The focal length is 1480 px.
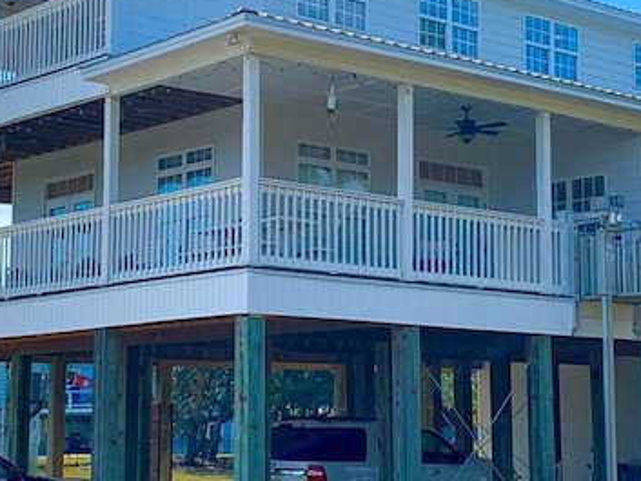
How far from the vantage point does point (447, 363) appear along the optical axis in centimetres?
2743

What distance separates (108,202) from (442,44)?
7650 millimetres

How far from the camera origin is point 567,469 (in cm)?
2945

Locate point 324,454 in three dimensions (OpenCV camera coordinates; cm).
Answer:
(5, 316, 2180)

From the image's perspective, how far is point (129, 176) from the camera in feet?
74.5

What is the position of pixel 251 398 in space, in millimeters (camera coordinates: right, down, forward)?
(-740, 1693, 15840)

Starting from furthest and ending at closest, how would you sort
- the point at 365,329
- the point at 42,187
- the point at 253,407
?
the point at 42,187 > the point at 365,329 > the point at 253,407

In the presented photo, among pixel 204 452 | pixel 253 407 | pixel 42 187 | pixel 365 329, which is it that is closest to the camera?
pixel 253 407

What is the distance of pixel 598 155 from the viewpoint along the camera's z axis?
21.9 meters

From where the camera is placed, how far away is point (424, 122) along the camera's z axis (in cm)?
2169

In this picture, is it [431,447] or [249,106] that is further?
[431,447]

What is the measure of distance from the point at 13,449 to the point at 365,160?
9.29m

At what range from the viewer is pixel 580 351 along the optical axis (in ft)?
80.5

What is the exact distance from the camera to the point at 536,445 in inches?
747

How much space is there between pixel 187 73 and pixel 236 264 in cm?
276

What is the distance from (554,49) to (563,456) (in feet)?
28.5

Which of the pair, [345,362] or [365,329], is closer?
[365,329]

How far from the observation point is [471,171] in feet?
77.3

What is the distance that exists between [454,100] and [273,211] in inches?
159

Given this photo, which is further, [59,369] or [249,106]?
[59,369]

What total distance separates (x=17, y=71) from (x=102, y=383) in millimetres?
5404

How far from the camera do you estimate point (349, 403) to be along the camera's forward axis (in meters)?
26.4

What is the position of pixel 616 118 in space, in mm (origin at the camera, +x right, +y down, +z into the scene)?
(4106, -1688, 20516)
